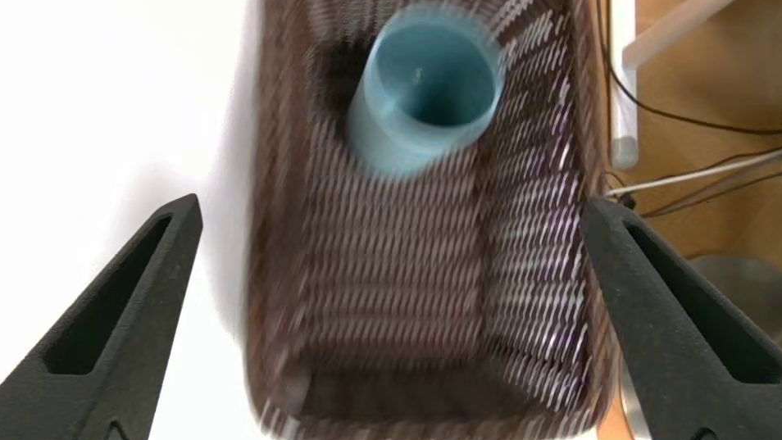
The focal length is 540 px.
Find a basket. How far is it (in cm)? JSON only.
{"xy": [432, 343], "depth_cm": 38.0}
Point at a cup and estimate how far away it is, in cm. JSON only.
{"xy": [425, 102], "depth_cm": 38.3}
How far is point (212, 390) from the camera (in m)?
0.356
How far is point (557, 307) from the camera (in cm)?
31.7
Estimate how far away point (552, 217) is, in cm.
33.4
